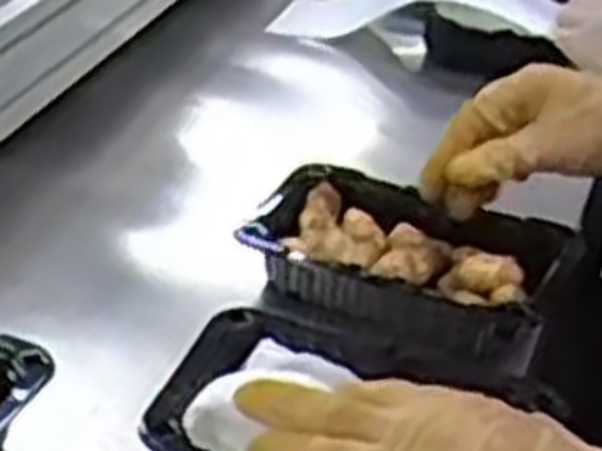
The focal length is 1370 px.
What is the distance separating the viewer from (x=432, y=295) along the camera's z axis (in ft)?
2.573

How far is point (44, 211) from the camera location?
3.152 ft

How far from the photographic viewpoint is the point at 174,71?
110.6 centimetres

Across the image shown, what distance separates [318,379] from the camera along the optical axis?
2.167ft

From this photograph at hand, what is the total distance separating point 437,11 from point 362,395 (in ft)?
1.856

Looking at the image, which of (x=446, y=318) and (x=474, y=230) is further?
(x=474, y=230)

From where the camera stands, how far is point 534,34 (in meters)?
1.111

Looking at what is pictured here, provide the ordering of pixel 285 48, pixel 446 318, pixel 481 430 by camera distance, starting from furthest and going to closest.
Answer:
1. pixel 285 48
2. pixel 446 318
3. pixel 481 430

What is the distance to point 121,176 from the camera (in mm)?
1038

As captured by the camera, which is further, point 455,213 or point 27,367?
point 455,213

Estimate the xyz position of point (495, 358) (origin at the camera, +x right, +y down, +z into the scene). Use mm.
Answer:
(110, 75, 787)

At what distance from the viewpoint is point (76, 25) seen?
0.977 metres

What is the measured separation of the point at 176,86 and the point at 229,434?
0.509 meters

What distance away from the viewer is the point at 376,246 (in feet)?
2.733

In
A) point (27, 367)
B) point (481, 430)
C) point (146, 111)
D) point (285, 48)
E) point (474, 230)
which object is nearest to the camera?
point (481, 430)

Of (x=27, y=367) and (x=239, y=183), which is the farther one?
(x=239, y=183)

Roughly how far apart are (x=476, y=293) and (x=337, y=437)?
20.9cm

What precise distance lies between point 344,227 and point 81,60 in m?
0.264

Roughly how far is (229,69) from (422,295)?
1.339ft

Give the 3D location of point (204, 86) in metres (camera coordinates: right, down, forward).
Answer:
(-0.079, -0.113, 1.114)

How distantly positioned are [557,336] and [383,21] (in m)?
0.311

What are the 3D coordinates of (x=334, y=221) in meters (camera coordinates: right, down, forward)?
(0.020, -0.002, 0.842)

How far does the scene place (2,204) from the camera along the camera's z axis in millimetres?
932
